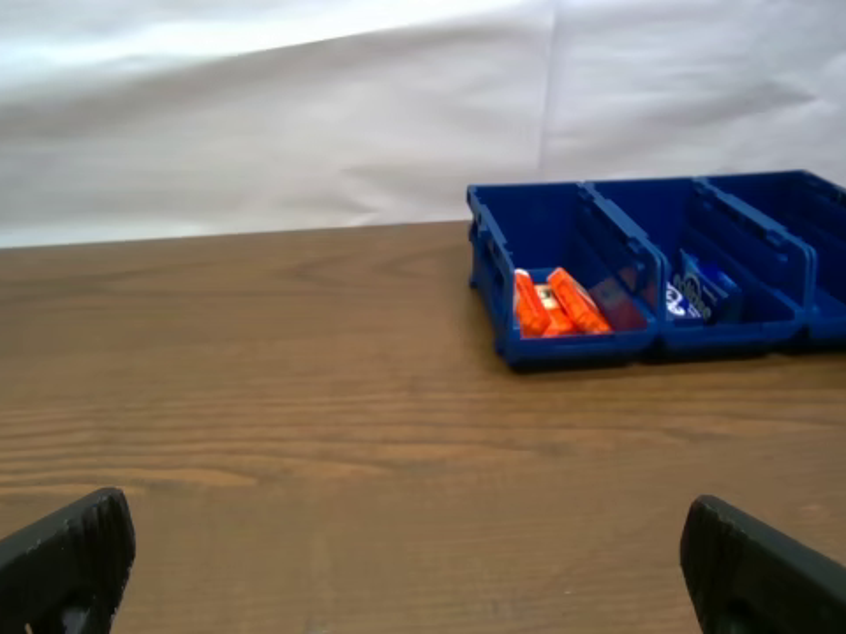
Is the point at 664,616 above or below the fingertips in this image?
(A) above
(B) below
B
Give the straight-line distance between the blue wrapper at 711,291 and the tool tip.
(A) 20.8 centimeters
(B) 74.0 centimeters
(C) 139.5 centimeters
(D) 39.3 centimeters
D
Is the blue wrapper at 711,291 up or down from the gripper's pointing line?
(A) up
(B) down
B
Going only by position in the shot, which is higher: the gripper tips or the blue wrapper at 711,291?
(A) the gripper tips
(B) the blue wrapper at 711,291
B
